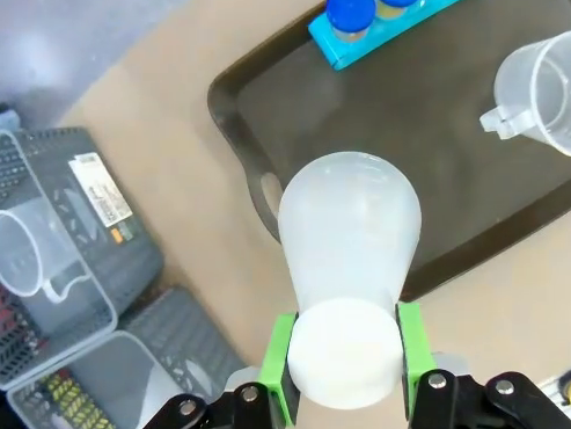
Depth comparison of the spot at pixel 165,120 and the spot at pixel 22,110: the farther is the spot at pixel 22,110.
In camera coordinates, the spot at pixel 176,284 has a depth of 49 cm.
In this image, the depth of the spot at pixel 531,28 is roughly 33 cm.
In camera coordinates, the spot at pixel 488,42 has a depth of 34 cm.
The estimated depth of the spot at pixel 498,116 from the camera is 31 cm.
